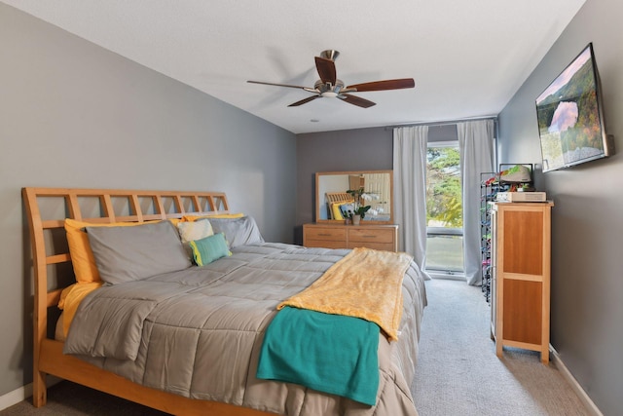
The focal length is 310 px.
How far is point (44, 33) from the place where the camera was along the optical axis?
6.83 feet

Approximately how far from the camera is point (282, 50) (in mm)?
2441

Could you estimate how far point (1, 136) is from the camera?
1.87 m

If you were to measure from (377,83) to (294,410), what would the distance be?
7.37 feet

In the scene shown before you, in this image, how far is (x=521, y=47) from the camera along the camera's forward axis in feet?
8.05

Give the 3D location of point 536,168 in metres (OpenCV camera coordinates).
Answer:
(2.04, -0.36, 2.80)

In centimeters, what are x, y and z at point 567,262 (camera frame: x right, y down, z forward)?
(182, 39, 220)

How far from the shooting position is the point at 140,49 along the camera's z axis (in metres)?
2.46

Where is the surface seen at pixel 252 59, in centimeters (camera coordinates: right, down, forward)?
(-50, -125, 261)

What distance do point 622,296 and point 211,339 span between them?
203 centimetres

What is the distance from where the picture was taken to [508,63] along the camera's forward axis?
2.76 metres

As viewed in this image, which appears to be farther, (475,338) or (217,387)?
(475,338)

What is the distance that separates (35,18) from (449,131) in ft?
15.8

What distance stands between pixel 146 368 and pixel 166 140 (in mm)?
2132

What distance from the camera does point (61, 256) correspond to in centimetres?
203

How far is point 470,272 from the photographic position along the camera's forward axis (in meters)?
4.55

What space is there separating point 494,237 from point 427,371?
1213 millimetres

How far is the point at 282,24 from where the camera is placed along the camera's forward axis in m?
2.10

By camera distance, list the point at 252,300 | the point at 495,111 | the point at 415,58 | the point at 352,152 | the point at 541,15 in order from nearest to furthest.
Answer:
the point at 252,300, the point at 541,15, the point at 415,58, the point at 495,111, the point at 352,152

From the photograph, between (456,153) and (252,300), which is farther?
(456,153)

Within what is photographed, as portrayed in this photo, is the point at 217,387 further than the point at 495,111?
No

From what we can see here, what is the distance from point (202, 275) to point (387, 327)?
137 centimetres

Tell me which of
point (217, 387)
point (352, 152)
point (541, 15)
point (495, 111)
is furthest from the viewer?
point (352, 152)
